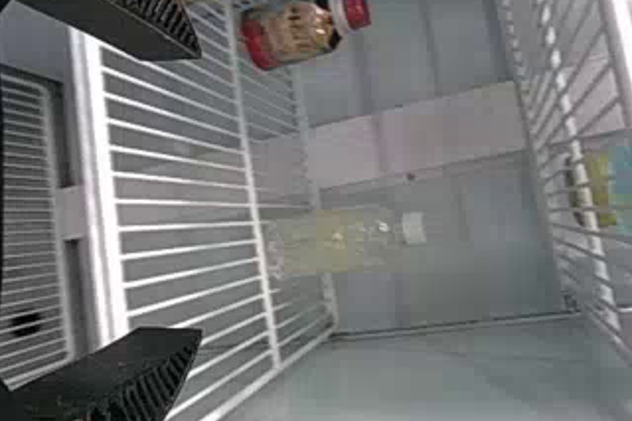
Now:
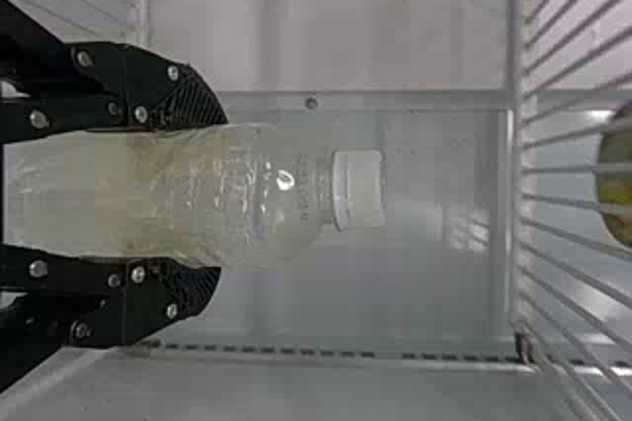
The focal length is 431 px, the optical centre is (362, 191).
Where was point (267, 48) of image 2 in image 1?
[381, 152]
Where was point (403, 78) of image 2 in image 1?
[463, 153]
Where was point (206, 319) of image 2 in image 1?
[370, 320]
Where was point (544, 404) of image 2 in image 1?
[581, 327]
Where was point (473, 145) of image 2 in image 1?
[516, 183]
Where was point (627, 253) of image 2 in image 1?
[579, 229]
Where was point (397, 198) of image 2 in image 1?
[475, 225]
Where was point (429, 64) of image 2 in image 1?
[477, 142]
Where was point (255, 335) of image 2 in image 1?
[403, 325]
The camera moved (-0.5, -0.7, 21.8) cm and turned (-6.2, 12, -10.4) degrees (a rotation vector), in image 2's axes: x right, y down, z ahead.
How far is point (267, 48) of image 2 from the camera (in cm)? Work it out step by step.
Same point in image 1: (381, 152)
Lens distortion: small
Corrected for the turn = (381, 152) rotated by (6.2, -12, 10.4) degrees = (301, 100)
Disparity in y = 100 - 48 = 52 px
Pixels from centre = 100 - 191 = -91 px
Depth = (focal length · move down - pixels from centre · move ahead) / disparity = (431 · (-0.7) - (-91) · 21.8) / 52 = (-301.7 - (-1983.8)) / 52 = 1682.1 / 52 = 32.3 cm
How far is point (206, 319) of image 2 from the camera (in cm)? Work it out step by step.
Same point in image 1: (370, 320)
Lens distortion: small
Corrected for the turn = (370, 320) rotated by (6.2, -12, 10.4) degrees = (261, 264)
Disparity in x = 261 - 206 = 55 px
Pixels from centre = 261 - 362 = -101 px
Depth = (focal length · move right - pixels from centre · move ahead) / disparity = (431 · (-0.5) - (-101) · 21.8) / 55 = (-215.5 - (-2201.8)) / 55 = 1986.3 / 55 = 36.1 cm
